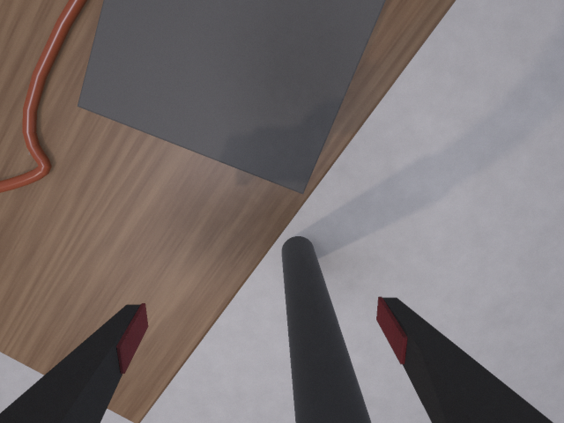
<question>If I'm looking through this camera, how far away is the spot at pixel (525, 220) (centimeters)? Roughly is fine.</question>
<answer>roughly 99 cm</answer>
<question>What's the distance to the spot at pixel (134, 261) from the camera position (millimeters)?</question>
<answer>roughly 233 mm</answer>
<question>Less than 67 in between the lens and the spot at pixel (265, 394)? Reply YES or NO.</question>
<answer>YES</answer>
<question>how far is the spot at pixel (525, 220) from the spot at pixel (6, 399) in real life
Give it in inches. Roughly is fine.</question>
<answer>roughly 63 in</answer>
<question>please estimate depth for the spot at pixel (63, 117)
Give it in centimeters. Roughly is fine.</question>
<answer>roughly 21 cm</answer>
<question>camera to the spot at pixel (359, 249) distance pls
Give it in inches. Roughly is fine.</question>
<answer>roughly 39 in</answer>
